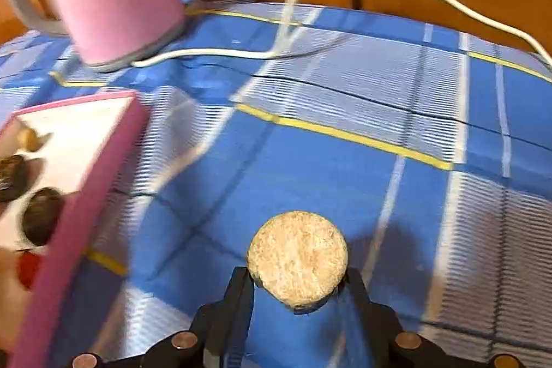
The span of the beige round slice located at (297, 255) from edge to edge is 0.033m.
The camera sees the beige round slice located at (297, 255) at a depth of 0.111m.
